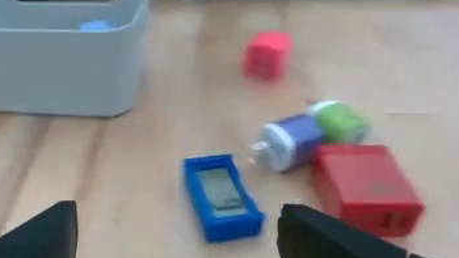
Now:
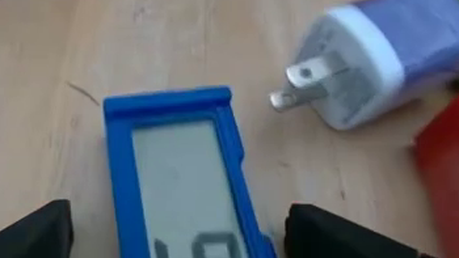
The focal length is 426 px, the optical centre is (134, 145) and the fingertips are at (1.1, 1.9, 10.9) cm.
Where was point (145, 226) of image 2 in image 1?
[206, 197]
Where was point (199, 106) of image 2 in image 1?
[221, 161]
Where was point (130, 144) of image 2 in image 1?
[199, 174]
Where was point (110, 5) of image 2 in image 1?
[178, 133]
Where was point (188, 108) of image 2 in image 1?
[216, 161]
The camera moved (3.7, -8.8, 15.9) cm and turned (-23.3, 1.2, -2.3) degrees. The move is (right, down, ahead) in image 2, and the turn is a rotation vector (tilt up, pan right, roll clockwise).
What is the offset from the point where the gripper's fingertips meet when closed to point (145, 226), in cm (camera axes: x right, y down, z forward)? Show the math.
Match in image 1: (206, 197)
Lens distortion: small
With the camera's turn undone = (206, 197) rotated by (23.3, -1.2, 2.3) degrees = (200, 23)
Disparity in y = 23 - 226 = -203 px
Pixels from centre = 23 - 145 = -122 px
Depth = (focal length × move down - pixels from centre × move ahead) / disparity = (426 × (-8.8) - (-122) × 15.9) / (-203) = (-3748.8 - (-1939.8)) / (-203) = -1809 / (-203) = 8.9 cm
Right of the camera = (x - centre x) × depth / focal length = (145 - 134) × 8.9 / 426 = 0.2 cm
Down from the camera = (y - centre y) × depth / focal length = (226 - 145) × 8.9 / 426 = 1.7 cm
Offset = (right, down, depth) - fingertips = (0.2, 1.7, 8.9) - (1.1, 1.9, 10.9) = (-0.9, -0.2, -2.0) cm
Is that point where the fingertips would close? yes
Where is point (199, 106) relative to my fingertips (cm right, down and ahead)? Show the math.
Match in image 1: (221, 161)
Lens distortion: small
With the camera's turn undone = (221, 161) rotated by (23.3, -1.2, 2.3) degrees = (220, -16)
Disparity in y = -16 - 106 = -122 px
Pixels from centre = -16 - 145 = -161 px
Depth = (focal length × move down - pixels from centre × move ahead) / disparity = (426 × (-8.8) - (-161) × 15.9) / (-122) = (-3748.8 - (-2559.9)) / (-122) = -1188.9 / (-122) = 9.7 cm
Right of the camera = (x - centre x) × depth / focal length = (199 - 134) × 9.7 / 426 = 1.5 cm
Down from the camera = (y - centre y) × depth / focal length = (106 - 145) × 9.7 / 426 = -0.9 cm
Offset = (right, down, depth) - fingertips = (1.5, -0.9, 9.7) - (1.1, 1.9, 10.9) = (0.4, -2.8, -1.2) cm
Is that point where the fingertips would close? no
